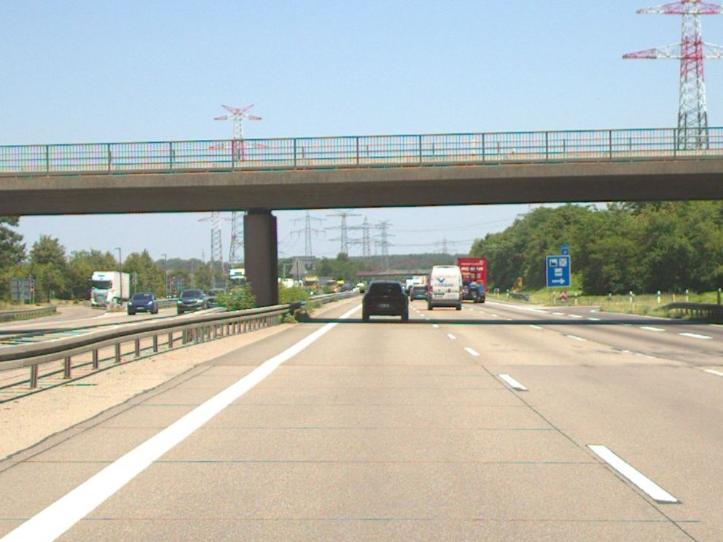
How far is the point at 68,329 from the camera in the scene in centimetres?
4043

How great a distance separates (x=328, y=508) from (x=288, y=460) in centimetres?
413

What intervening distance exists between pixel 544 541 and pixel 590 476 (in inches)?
195

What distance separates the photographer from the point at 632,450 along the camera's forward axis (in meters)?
22.5

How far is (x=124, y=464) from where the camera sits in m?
20.6

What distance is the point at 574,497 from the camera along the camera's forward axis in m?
17.6

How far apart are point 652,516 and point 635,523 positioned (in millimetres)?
584

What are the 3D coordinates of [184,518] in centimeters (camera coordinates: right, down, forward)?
(-113, 157, 1593)

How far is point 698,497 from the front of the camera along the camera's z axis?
1767cm

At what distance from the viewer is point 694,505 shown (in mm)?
17132

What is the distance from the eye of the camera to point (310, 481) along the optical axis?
1900 centimetres

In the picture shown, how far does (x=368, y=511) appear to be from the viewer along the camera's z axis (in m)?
16.6

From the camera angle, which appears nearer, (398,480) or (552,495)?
(552,495)

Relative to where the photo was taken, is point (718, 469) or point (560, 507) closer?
point (560, 507)

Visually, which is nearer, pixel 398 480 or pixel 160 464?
pixel 398 480

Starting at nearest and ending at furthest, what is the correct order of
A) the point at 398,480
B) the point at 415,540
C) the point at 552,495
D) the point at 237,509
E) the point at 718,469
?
1. the point at 415,540
2. the point at 237,509
3. the point at 552,495
4. the point at 398,480
5. the point at 718,469

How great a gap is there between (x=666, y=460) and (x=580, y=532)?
21.5 feet

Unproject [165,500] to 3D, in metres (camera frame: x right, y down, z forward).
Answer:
(-1.36, 1.58, 17.33)

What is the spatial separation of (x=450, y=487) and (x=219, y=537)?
12.6 ft

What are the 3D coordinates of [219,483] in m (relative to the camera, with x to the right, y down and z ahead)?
(-1.07, 1.59, 18.82)

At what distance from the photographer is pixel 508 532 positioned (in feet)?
49.8

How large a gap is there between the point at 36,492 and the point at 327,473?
2693 mm

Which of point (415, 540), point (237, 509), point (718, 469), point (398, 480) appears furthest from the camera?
point (718, 469)
